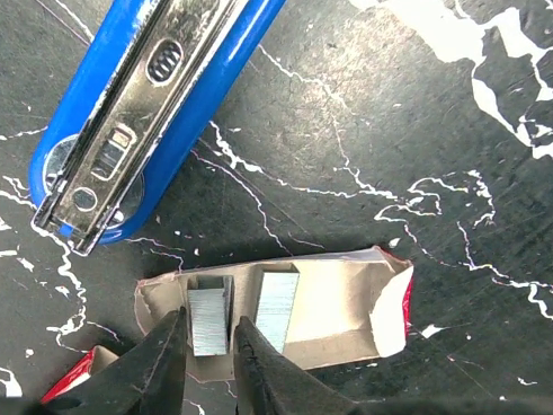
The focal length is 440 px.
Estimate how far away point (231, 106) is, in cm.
12.5
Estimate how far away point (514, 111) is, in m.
0.128
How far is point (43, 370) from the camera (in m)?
0.170
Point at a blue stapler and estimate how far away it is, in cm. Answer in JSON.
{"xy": [168, 54], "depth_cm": 9.4}
